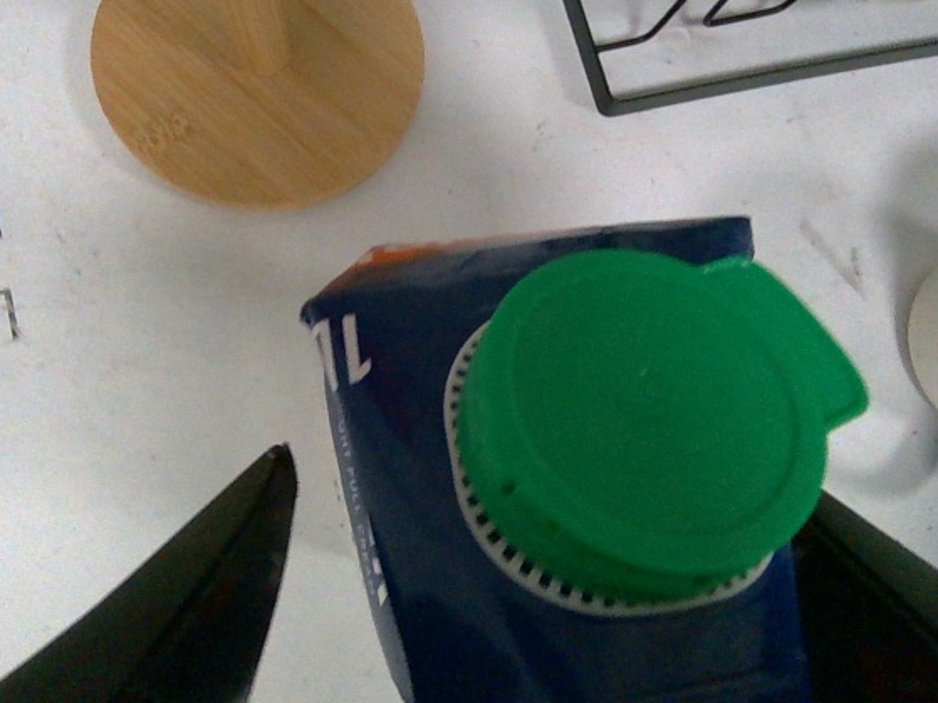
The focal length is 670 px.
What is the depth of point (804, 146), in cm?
29.4
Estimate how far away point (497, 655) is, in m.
0.063
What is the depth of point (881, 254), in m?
0.290
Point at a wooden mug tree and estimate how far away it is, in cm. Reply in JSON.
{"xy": [255, 44], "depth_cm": 23.2}
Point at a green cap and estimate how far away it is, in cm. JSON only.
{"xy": [651, 401], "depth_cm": 5.9}
